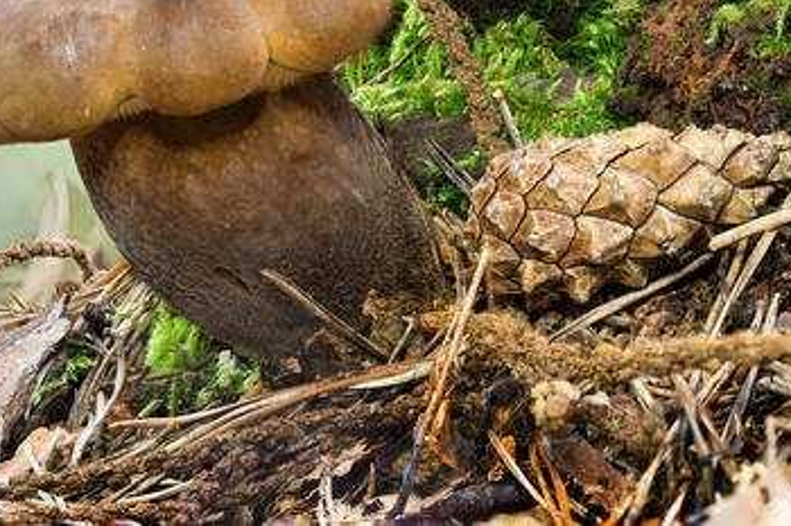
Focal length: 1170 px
Checking: how far is the mushroom at 206,95 from the pine cone at 618,202 (mm)?
57 mm
Is the mushroom stem at 258,211 in excess of 200 mm from the lens? True or false?
false
What's the camera's distance to the brown mushroom cap at 166,12 (mm)?
147 mm
